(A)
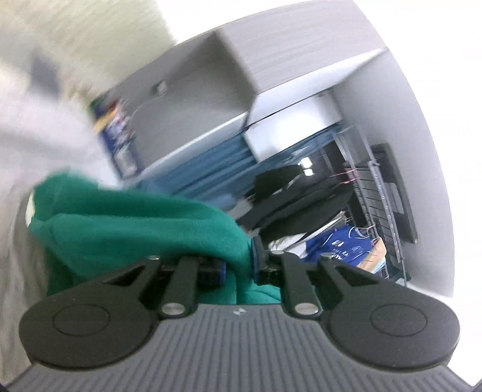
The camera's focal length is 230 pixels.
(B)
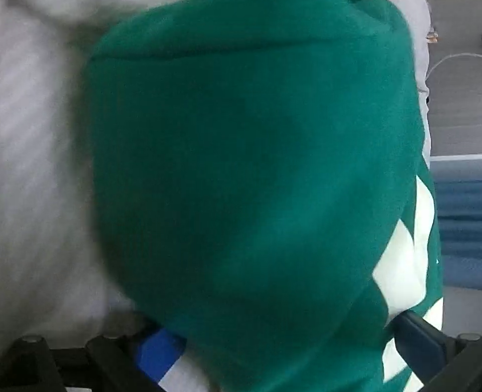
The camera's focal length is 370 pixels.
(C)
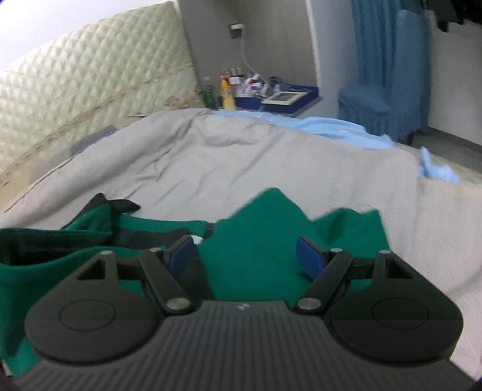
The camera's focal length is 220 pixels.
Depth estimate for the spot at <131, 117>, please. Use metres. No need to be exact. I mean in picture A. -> 1.4 m
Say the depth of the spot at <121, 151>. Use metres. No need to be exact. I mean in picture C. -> 0.5 m
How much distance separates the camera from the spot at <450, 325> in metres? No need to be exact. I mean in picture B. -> 1.9 m
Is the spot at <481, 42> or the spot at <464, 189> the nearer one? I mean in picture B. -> the spot at <481, 42>
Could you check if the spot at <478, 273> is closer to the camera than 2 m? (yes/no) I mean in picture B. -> yes
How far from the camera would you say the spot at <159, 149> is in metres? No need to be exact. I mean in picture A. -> 1.4 m
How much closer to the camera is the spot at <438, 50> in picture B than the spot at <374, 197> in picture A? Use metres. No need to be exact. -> 0.8 m
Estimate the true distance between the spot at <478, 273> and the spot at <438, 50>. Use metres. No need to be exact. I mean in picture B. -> 0.9 m
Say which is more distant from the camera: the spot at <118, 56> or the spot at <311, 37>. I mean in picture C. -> the spot at <311, 37>
